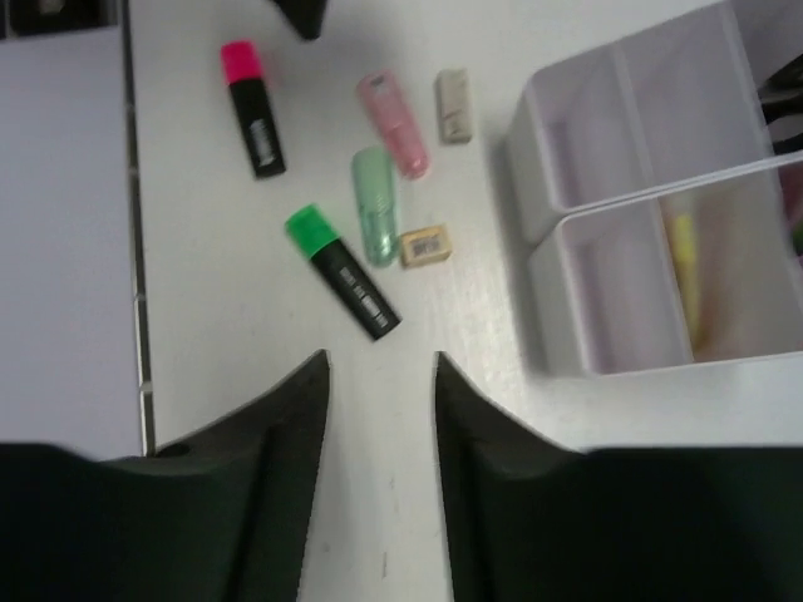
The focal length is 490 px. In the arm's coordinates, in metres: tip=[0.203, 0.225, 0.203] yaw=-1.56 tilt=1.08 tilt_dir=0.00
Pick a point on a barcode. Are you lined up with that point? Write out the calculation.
Barcode: at (428, 245)
Where the gripper would land, going straight down: (389, 385)
Offset right in the picture ≈ 0.026 m
Offset up in the picture ≈ 0.097 m
Picture right, in the arm's axes = (cos(yaw), sin(yaw)) = (cos(-1.56), sin(-1.56)) = (0.011, -1.000)
Picture up, in the arm's axes = (-sin(yaw), cos(yaw)) = (1.000, 0.011)
Move = offset right · picture right + offset up · picture up = 0.026 · (0.011, -1.000) + 0.097 · (1.000, 0.011) = (0.097, -0.025) m
Target = tip + move = (0.203, 0.225) + (0.097, -0.025) = (0.300, 0.200) m
Length of the move = √(0.097² + (-0.025)²) = 0.100 m
Lined up (within 0.02 m)? 0.100 ≥ 0.02, so no
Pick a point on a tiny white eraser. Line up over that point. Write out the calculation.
Tiny white eraser: at (453, 80)
Where the gripper would land, going straight down: (389, 385)
Offset right in the picture ≈ 0.045 m
Offset up in the picture ≈ 0.224 m
Picture right, in the arm's axes = (cos(yaw), sin(yaw)) = (cos(-1.56), sin(-1.56)) = (0.011, -1.000)
Picture up, in the arm's axes = (-sin(yaw), cos(yaw)) = (1.000, 0.011)
Move = offset right · picture right + offset up · picture up = 0.045 · (0.011, -1.000) + 0.224 · (1.000, 0.011) = (0.224, -0.043) m
Target = tip + move = (0.203, 0.225) + (0.224, -0.043) = (0.427, 0.182) m
Length of the move = √(0.224² + (-0.043)²) = 0.228 m
Lined up already (within 0.02 m)? 0.228 ≥ 0.02, so no
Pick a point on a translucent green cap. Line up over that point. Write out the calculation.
Translucent green cap: at (308, 226)
Where the gripper would land, going straight down: (389, 385)
Offset right in the picture ≈ -0.058 m
Offset up in the picture ≈ 0.109 m
Picture right, in the arm's axes = (cos(yaw), sin(yaw)) = (cos(-1.56), sin(-1.56)) = (0.011, -1.000)
Picture up, in the arm's axes = (-sin(yaw), cos(yaw)) = (1.000, 0.011)
Move = offset right · picture right + offset up · picture up = -0.058 · (0.011, -1.000) + 0.109 · (1.000, 0.011) = (0.108, 0.059) m
Target = tip + move = (0.203, 0.225) + (0.108, 0.059) = (0.311, 0.284) m
Length of the move = √(0.108² + 0.059²) = 0.123 m
Lined up already (within 0.02 m)? 0.123 ≥ 0.02, so no
